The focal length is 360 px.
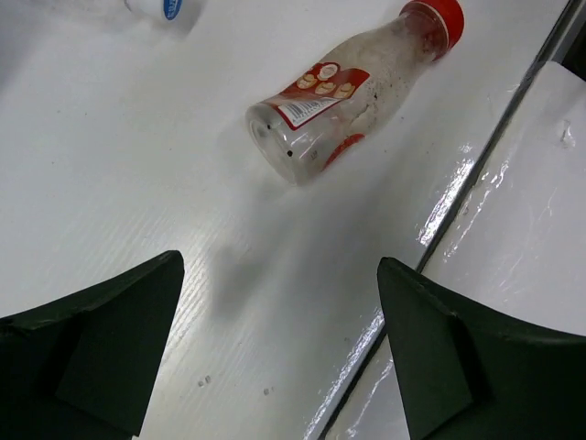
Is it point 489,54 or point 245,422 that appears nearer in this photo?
point 245,422

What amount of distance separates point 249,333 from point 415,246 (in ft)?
0.410

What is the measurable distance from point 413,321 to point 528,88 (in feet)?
0.776

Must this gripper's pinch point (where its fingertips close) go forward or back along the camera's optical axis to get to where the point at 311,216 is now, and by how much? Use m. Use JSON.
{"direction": "forward", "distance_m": 0.092}

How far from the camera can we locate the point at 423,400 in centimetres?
9.7

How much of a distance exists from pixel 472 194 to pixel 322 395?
169 mm

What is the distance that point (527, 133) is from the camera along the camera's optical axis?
25.1cm

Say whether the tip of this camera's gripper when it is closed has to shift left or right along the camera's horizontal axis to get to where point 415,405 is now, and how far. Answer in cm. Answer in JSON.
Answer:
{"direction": "right", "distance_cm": 4.2}

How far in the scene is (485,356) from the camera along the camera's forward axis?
6.6 cm

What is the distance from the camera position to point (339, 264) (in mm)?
240

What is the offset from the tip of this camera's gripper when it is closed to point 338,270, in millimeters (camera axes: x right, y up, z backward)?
(36, -15, -90)

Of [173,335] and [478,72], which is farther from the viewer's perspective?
[478,72]

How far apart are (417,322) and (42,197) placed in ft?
0.788

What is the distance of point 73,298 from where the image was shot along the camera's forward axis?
94 mm

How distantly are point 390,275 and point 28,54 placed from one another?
0.883ft

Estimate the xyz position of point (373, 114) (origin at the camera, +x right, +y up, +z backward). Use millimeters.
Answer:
(47, 64, -210)

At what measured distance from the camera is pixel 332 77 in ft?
0.700

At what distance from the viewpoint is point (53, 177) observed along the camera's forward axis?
0.760ft

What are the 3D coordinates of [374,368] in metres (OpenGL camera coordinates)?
(0.054, -0.095, -0.235)

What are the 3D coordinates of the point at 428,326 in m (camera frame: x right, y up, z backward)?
(0.035, -0.027, -0.094)

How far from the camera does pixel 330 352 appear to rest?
0.236m

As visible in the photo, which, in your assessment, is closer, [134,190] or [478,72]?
[134,190]

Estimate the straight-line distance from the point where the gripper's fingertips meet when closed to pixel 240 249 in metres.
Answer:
0.092

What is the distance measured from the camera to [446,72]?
254 millimetres

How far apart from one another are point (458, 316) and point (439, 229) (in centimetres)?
17.5
